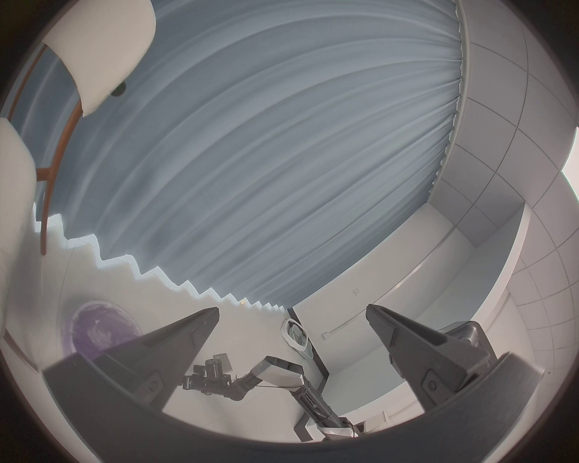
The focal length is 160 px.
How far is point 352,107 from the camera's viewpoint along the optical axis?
1.744 feet

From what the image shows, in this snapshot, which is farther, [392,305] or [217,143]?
[392,305]

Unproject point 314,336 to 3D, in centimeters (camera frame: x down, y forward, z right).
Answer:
(136.5, 179.3, 33.2)

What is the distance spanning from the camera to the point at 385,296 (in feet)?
5.589

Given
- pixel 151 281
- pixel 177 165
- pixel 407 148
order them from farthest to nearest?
pixel 407 148 > pixel 151 281 > pixel 177 165

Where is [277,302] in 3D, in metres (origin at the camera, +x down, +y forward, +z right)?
(0.818, 1.701, -0.141)

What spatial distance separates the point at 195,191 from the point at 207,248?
0.316 meters

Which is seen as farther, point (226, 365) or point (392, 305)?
point (392, 305)

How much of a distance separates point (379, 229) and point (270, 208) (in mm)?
1401

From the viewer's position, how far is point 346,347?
1.597 m

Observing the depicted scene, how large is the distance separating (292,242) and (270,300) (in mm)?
918

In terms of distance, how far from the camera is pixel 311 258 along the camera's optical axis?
4.056ft

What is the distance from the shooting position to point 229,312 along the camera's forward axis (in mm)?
1082

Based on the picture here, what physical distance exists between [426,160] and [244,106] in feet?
5.313

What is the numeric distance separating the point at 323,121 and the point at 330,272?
1.554m

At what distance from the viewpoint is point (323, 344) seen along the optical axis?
5.596 feet

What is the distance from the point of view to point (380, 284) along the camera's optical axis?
1787mm

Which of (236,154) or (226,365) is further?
(226,365)

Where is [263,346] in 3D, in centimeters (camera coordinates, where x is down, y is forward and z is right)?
(95.7, 111.1, -22.0)

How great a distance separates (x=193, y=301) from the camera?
0.844 m

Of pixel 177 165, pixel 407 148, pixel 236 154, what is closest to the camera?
pixel 177 165

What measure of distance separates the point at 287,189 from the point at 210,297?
3.051ft

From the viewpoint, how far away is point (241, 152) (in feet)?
1.678
